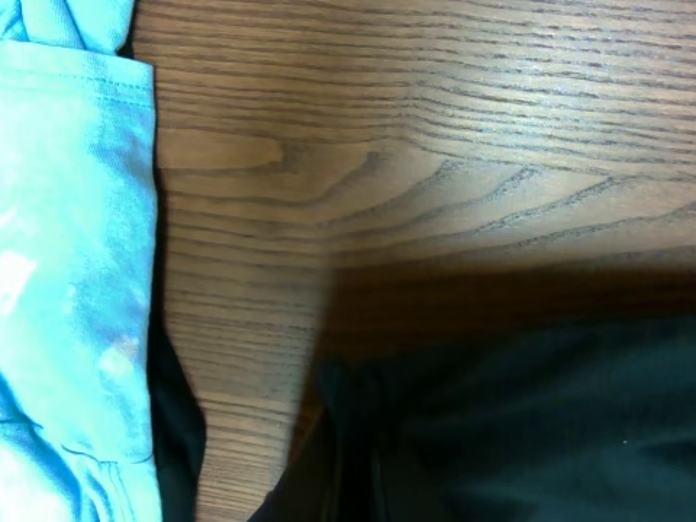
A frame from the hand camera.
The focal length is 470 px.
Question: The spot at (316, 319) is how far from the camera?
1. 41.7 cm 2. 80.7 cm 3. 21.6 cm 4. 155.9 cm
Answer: 3

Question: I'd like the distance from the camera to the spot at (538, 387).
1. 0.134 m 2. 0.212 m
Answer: 2

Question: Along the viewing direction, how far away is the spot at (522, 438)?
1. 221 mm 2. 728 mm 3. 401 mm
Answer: 1

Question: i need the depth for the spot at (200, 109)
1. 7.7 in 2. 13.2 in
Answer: 1

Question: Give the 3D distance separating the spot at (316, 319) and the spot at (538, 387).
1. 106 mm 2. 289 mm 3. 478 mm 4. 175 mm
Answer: 1

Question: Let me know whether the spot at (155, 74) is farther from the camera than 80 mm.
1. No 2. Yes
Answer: 2

